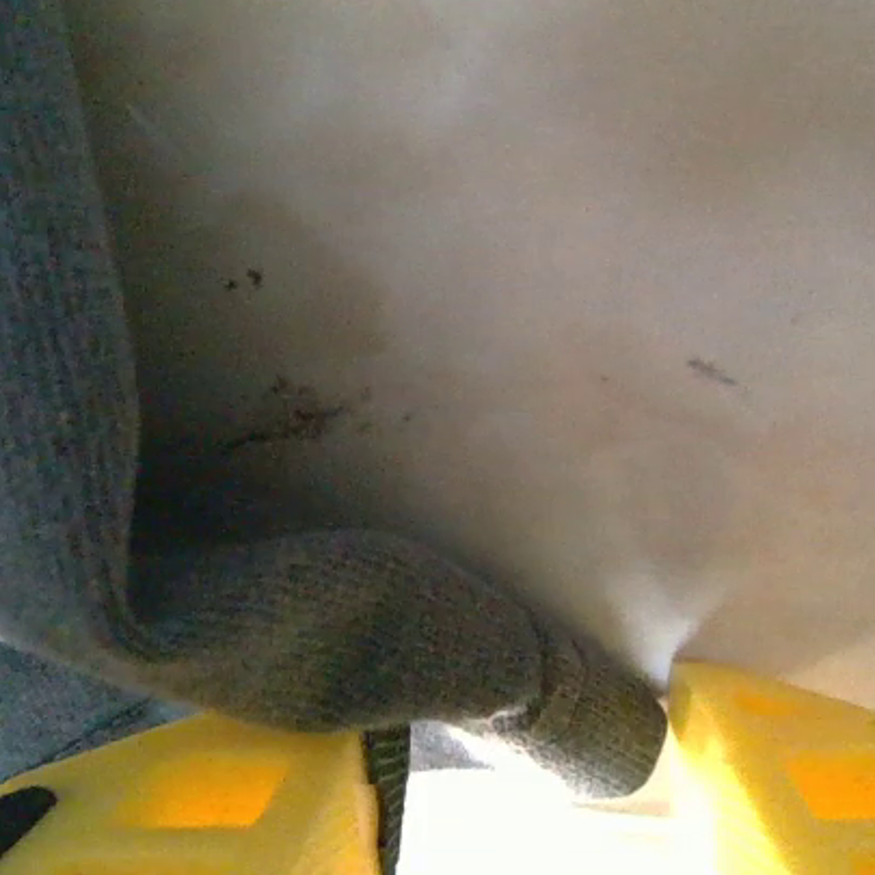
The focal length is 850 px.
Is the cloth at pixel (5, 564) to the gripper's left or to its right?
Pretty sure it's left.
